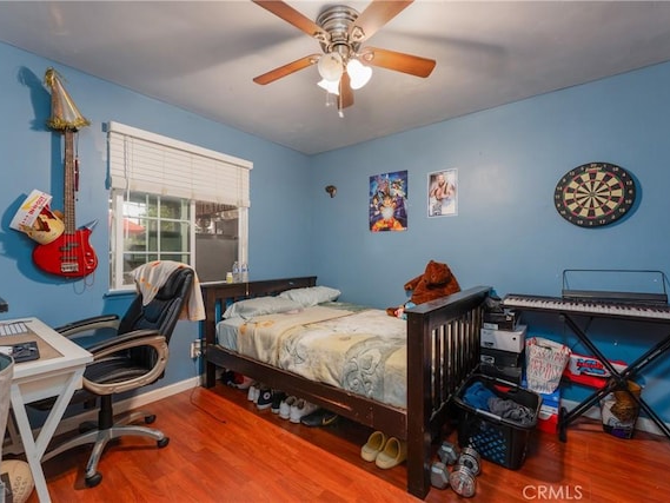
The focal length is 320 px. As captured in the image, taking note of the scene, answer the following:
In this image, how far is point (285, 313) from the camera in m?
2.80

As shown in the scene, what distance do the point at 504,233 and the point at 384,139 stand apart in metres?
1.51

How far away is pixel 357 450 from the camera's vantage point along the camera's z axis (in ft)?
6.18

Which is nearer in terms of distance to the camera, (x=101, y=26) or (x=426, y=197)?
(x=101, y=26)

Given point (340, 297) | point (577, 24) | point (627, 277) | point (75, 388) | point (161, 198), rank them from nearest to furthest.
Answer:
point (75, 388)
point (577, 24)
point (627, 277)
point (161, 198)
point (340, 297)

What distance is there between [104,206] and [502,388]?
9.76 ft

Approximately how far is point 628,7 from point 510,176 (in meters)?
1.17

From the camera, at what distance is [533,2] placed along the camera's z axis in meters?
1.49

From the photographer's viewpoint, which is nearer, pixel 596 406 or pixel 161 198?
pixel 596 406

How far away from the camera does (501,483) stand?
158cm

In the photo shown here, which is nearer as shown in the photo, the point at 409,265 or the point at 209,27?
the point at 209,27

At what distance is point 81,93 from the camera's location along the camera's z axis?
219cm

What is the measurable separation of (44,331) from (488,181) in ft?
10.2

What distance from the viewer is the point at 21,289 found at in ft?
6.49

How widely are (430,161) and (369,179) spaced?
68cm

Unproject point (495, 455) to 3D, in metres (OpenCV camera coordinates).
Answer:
(0.88, 1.12, 1.69)

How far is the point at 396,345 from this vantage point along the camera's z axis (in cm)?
190

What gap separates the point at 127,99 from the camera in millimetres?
2397

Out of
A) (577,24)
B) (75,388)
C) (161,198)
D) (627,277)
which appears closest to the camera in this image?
(75,388)

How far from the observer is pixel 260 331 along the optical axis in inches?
93.0

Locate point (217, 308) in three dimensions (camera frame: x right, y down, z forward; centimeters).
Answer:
(-102, 49, 280)

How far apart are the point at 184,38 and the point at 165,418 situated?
2434mm

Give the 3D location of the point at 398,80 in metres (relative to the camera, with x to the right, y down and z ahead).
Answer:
(0.45, -1.20, 2.20)
